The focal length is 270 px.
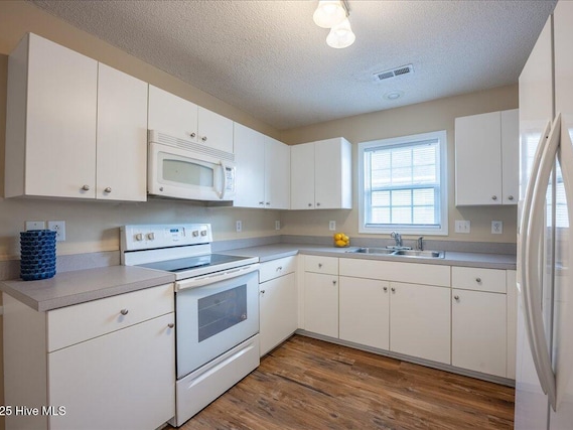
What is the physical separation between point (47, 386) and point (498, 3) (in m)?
2.88

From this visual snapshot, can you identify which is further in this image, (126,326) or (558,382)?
(126,326)

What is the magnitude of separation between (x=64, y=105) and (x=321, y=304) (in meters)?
2.41

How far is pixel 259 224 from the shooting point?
3.31 m

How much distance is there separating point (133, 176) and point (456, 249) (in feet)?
9.15

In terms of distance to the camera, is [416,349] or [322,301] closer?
[416,349]

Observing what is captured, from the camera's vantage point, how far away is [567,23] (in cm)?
68

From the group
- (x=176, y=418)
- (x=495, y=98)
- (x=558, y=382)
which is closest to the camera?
(x=558, y=382)

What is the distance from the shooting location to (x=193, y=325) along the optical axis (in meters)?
1.72

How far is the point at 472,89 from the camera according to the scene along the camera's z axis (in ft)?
8.05

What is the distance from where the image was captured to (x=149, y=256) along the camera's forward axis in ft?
6.70

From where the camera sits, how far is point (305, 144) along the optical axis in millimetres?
3150

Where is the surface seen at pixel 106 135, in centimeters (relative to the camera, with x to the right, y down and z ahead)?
(-104, -46, 162)

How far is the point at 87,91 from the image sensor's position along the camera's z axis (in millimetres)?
1538

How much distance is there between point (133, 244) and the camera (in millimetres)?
1950

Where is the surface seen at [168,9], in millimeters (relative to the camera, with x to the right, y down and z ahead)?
(-677, -1188, 1603)

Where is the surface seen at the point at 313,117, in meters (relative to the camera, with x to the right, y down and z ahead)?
(0.33, -1.16, 3.22)

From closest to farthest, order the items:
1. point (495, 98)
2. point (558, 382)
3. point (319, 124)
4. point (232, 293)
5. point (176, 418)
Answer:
point (558, 382), point (176, 418), point (232, 293), point (495, 98), point (319, 124)

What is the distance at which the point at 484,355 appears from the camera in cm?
195

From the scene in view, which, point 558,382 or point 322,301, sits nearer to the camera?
point 558,382

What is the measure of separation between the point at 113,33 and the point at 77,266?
151cm

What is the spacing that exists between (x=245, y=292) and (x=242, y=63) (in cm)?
178

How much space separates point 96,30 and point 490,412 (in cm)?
349
